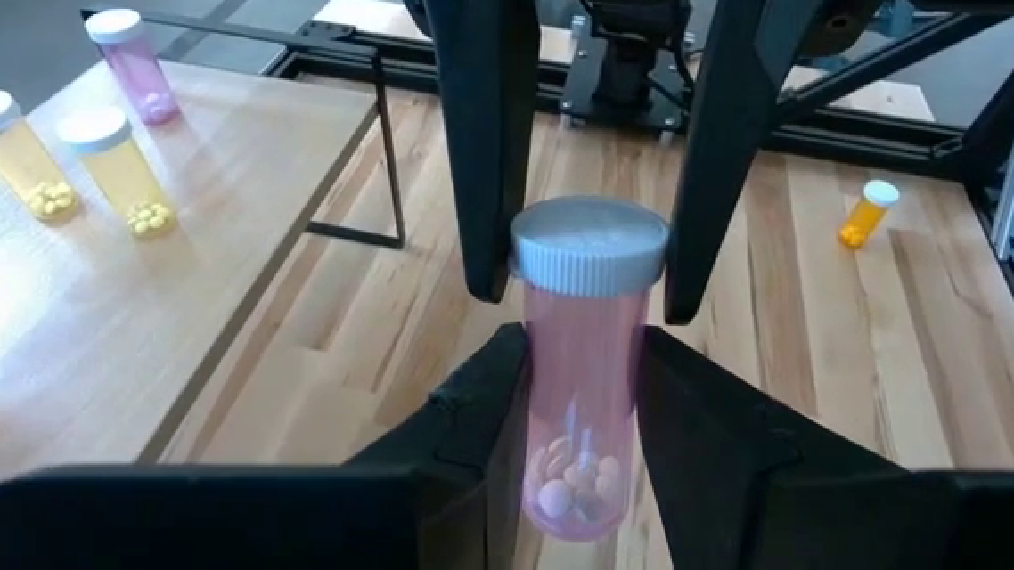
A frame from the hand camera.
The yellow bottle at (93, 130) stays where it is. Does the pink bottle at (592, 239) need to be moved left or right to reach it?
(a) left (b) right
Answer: a
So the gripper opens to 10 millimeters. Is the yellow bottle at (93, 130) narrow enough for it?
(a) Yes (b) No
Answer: b
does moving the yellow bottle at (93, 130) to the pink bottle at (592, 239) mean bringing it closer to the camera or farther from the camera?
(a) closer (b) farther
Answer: a
